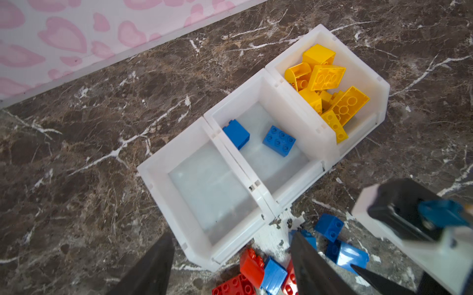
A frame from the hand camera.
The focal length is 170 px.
Prompt: A hand reaching in from which edge of the photo is less likely to knock the blue brick @ [329, 225], right or left?
Response: Left

Prompt: Zoomed in at the top of this image and scrolling down, which of the blue lego @ [278, 140] or the blue brick @ [329, 225] comes into view first?
Response: The blue lego

Prompt: Which of the gripper's sides, left or right, faces the blue brick @ [329, 225] from the wrist camera's view?
Response: Right

Prompt: Imagine arms parked at each side of the frame. Which arm, right or left, would need to stretch more to reach the yellow brick @ [329, 117]?
Response: Left

